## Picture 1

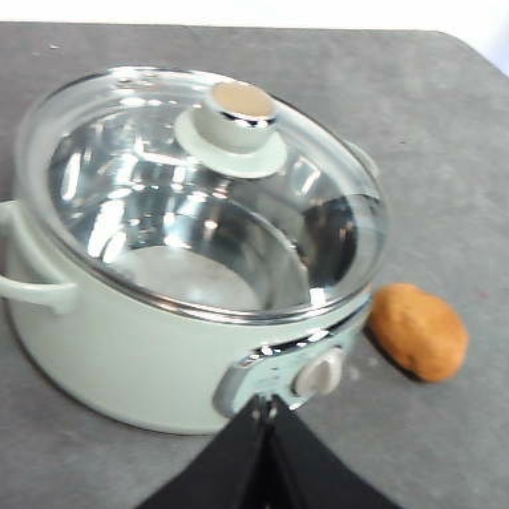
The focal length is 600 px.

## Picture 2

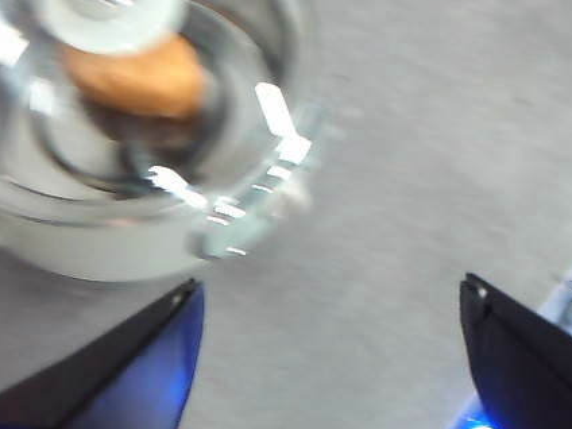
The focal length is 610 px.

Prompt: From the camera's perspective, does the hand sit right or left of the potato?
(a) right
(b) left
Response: (a)

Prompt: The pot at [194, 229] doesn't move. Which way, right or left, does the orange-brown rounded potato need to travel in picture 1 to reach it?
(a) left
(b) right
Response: (a)

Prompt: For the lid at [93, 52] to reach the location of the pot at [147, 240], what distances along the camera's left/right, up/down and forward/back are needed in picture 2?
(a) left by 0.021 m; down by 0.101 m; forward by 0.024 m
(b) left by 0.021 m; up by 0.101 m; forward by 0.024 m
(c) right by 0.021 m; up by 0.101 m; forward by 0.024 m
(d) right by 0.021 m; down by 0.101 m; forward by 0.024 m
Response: (d)

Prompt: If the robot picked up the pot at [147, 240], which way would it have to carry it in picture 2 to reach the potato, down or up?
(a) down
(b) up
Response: (b)

